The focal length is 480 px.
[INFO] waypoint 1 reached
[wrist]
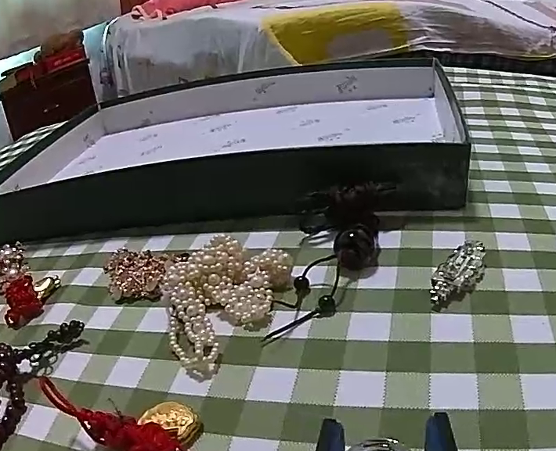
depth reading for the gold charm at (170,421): 13.6 centimeters.
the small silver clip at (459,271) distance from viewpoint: 17.5 centimeters.
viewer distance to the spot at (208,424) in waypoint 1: 13.9 centimeters.
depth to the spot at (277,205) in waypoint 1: 24.3 centimeters.
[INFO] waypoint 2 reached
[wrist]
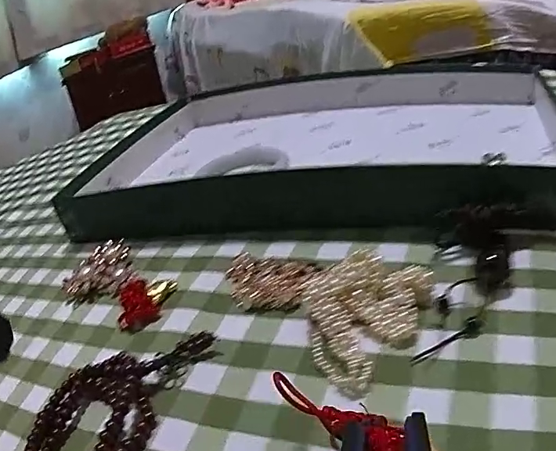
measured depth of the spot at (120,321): 22.3 centimeters.
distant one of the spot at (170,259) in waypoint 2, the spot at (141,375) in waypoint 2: The spot at (170,259) in waypoint 2.
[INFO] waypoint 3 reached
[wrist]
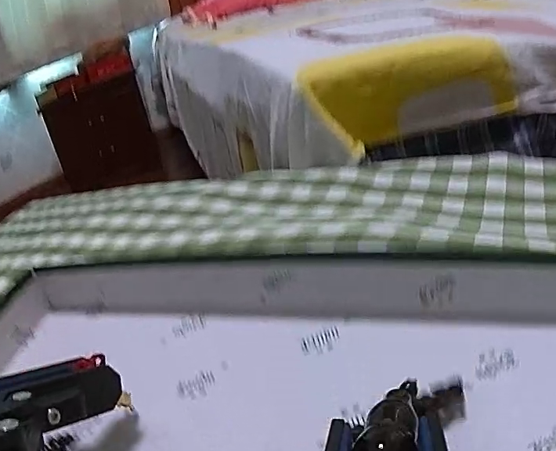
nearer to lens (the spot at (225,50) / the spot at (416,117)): The spot at (416,117).
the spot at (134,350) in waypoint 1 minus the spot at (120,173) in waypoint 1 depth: -7.3 centimeters.
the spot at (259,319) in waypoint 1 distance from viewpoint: 17.7 centimeters.
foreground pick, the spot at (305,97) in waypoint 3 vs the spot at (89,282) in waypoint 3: The spot at (89,282) in waypoint 3.
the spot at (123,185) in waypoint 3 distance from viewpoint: 214.3 centimeters.
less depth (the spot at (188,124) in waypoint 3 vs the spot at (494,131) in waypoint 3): The spot at (494,131) in waypoint 3.
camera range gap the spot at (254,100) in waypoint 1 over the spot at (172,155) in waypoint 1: 6.8 centimeters.
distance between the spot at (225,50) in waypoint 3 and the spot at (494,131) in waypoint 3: 39.5 centimeters.
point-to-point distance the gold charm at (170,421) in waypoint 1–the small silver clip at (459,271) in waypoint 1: 11.8 centimeters.
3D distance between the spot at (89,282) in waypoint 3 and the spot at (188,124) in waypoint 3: 117.5 centimeters.
